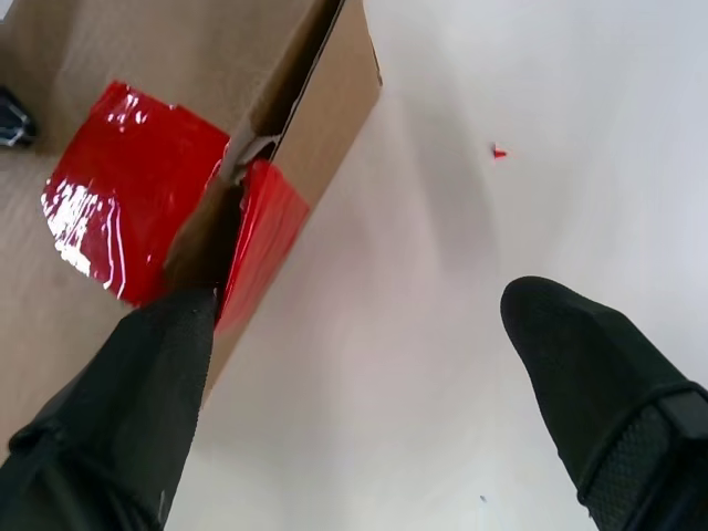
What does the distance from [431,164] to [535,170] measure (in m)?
0.04

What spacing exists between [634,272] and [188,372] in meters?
0.13

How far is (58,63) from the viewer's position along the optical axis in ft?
0.40

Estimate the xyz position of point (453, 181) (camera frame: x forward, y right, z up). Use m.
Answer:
(0.150, 0.037, 0.029)

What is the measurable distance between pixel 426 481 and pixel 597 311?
0.302 feet

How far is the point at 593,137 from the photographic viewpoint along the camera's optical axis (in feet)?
0.46

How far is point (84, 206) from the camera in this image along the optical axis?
100mm

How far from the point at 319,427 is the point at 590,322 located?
4.10 inches

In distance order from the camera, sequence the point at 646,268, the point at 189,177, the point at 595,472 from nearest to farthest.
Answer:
the point at 595,472 → the point at 189,177 → the point at 646,268

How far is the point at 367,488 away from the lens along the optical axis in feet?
0.47

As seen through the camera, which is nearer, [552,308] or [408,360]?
[552,308]

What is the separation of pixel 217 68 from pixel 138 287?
0.06m

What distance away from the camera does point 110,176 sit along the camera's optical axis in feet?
0.33

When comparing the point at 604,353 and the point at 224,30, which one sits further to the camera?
the point at 224,30

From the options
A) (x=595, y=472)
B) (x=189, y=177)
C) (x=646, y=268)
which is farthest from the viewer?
(x=646, y=268)

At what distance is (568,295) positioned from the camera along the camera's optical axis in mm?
83

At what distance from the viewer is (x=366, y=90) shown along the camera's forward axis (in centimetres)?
14.2

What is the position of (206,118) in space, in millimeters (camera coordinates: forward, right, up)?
(100, -32, 34)

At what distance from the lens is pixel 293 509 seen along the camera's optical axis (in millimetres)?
149

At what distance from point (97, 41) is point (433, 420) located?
15.0cm

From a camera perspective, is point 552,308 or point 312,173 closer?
point 552,308

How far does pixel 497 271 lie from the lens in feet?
0.47

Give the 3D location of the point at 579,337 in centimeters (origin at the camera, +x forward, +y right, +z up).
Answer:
(7.3, 4.0, -1.3)
